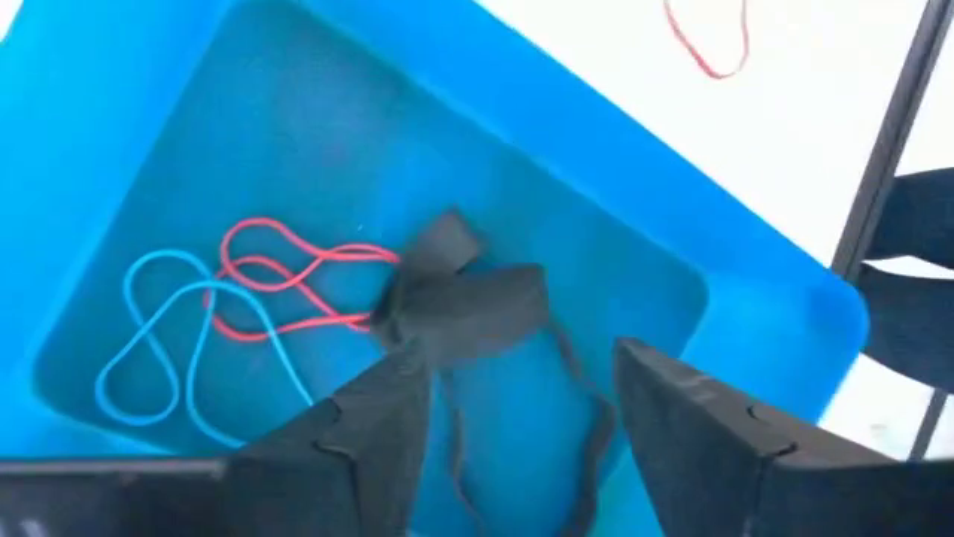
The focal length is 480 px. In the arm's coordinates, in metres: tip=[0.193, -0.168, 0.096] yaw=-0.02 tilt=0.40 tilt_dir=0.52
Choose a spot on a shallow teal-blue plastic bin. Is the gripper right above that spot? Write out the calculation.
Shallow teal-blue plastic bin: at (339, 117)
Where the gripper would land: (445, 299)
Gap right in the picture ≈ -0.033 m
Gap up in the picture ≈ 0.065 m
Picture right, in the arm's axes = (cos(yaw), sin(yaw)) = (cos(-0.02), sin(-0.02)) = (1.000, -0.020)
Picture up, in the arm's axes = (-sin(yaw), cos(yaw)) = (0.020, 1.000)
Move = gap right × picture right + gap up × picture up = -0.033 × (1.000, -0.020) + 0.065 × (0.020, 1.000) = (-0.032, 0.066) m
Target = tip + move = (0.193, -0.168) + (-0.032, 0.066) = (0.161, -0.102) m
Length of the move = √((-0.032)² + 0.066²) = 0.073 m
Lined up (within 0.02 m)? 0.073 ≥ 0.02, so no
